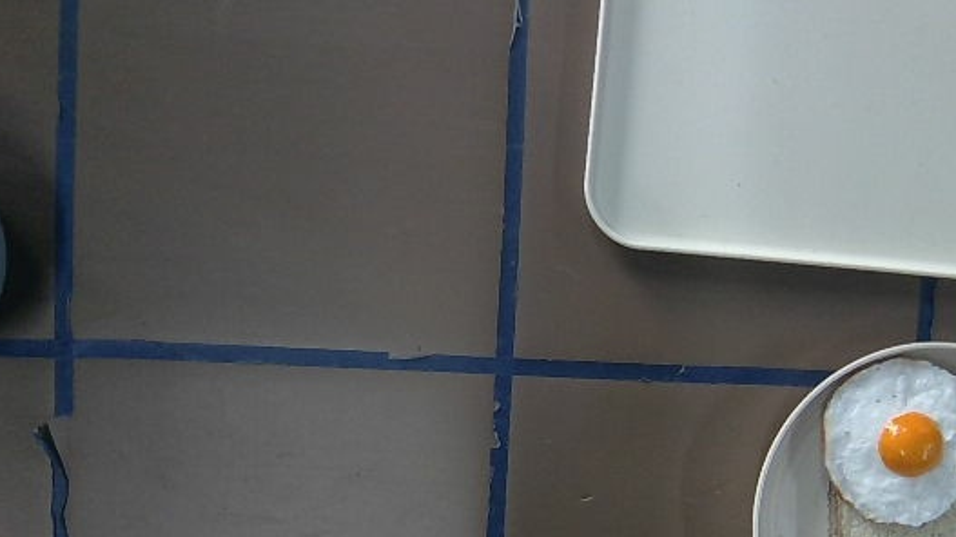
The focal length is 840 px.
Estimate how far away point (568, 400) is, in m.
0.474
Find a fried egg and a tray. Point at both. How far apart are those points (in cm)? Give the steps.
Fried egg: at (904, 419), depth ≈ 45.2 cm
Tray: at (851, 111), depth ≈ 47.0 cm
Difference in the image plane ≈ 17.3 cm
Depth difference = 47.0 - 45.2 = 1.8 cm
Distance = √(difference in the image plane² + depth difference²) = √(17.3² + 1.8²) = 17.4 cm
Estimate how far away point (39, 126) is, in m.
0.451
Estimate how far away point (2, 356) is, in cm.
45.7
